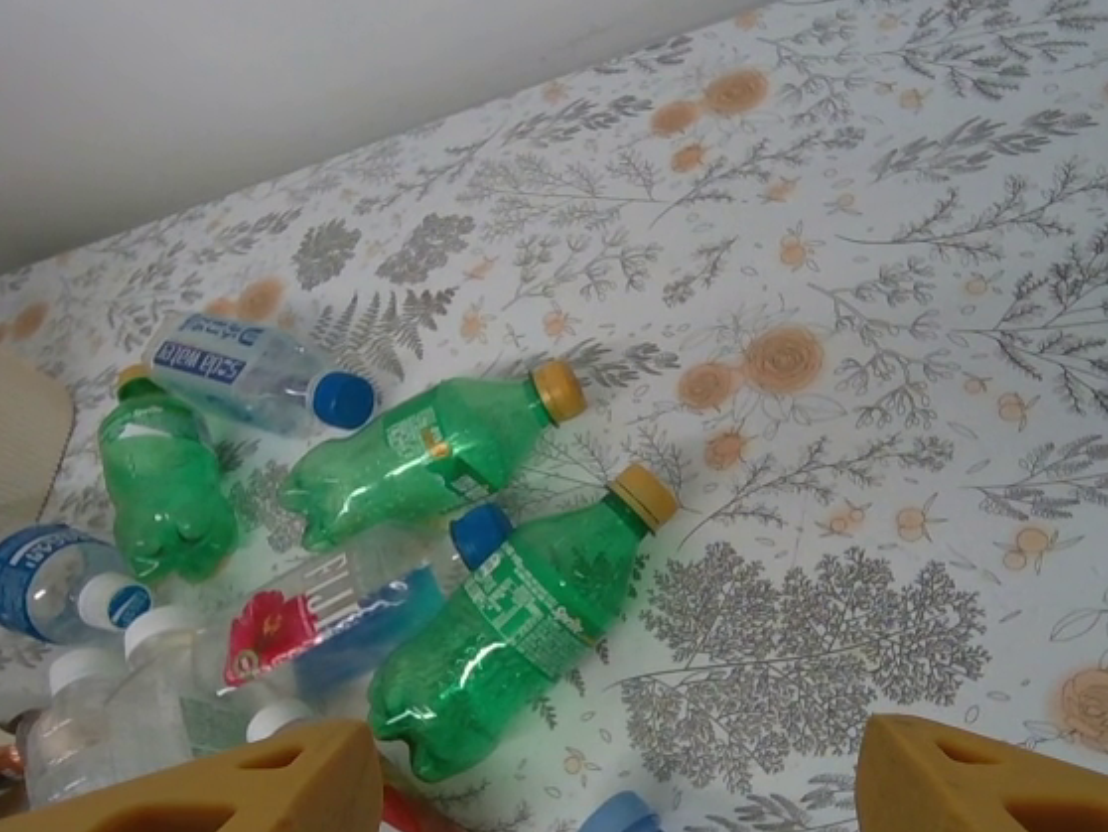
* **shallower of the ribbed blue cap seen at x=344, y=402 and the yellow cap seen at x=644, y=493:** the yellow cap
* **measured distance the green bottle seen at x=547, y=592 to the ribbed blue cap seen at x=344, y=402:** 19 cm
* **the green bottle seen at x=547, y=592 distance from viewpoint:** 32 cm
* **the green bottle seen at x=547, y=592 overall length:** 15 cm
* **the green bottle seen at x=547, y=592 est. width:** 6 cm
